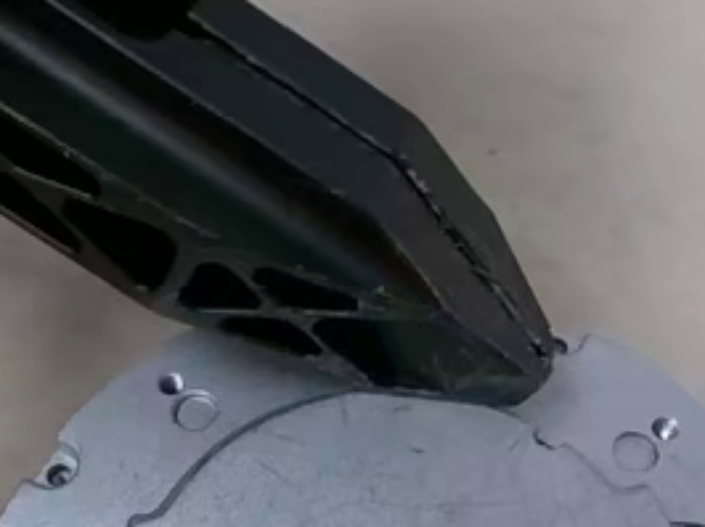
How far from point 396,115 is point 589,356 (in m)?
0.035

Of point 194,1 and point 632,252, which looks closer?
point 194,1

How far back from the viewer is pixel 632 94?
0.692 feet

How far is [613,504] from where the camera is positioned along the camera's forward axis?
0.106 m

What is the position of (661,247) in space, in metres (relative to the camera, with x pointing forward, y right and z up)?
(0.187, 0.053, 0.002)

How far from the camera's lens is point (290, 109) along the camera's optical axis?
0.107 meters

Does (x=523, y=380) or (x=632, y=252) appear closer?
(x=523, y=380)

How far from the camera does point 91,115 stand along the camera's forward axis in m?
0.100

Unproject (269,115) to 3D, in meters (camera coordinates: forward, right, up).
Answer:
(0.105, -0.008, 0.014)

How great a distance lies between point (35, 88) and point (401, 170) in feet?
0.123

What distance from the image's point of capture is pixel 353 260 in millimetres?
104

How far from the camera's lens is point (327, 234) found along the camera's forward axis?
0.339 feet

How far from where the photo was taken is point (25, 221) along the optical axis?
4.40 inches

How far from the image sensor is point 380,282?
105 mm

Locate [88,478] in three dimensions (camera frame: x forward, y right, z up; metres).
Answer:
(0.106, -0.027, -0.022)

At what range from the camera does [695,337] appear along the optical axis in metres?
0.175

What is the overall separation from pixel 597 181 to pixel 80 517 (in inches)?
4.85

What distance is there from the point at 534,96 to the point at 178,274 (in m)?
0.117

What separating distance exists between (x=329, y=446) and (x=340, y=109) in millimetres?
35

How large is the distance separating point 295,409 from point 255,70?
0.115 feet
